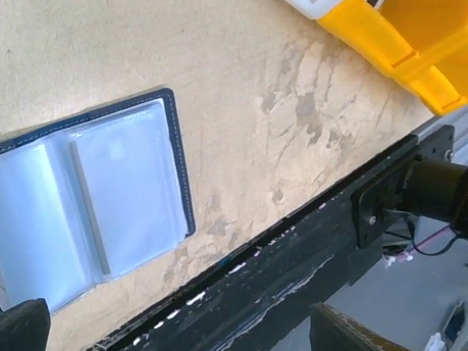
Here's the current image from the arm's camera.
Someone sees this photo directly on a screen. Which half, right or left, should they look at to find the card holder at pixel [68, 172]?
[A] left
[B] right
[A]
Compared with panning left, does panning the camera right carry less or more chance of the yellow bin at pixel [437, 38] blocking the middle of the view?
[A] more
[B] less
[A]
